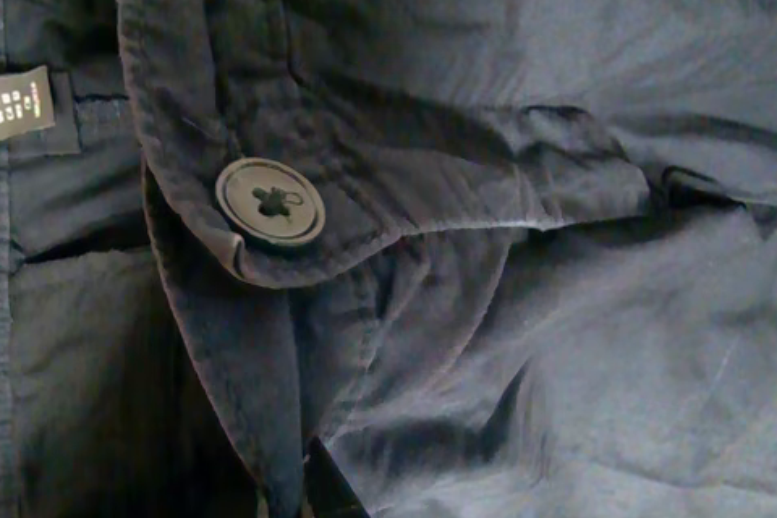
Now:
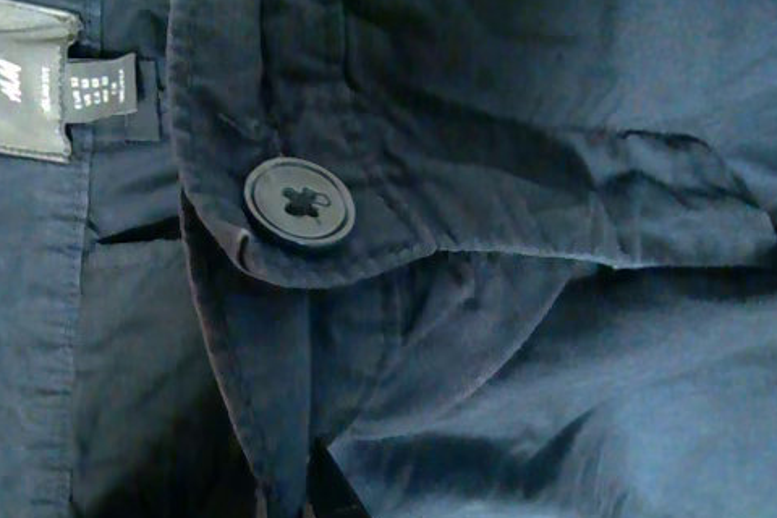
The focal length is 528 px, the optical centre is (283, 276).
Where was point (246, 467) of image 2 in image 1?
on the gripper
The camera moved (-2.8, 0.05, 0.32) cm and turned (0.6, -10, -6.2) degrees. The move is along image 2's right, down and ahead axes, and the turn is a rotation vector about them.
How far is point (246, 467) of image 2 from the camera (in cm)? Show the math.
Same point in image 1: it moves with the camera, so can't triangulate
Depth by eye ≈ 7.8 cm
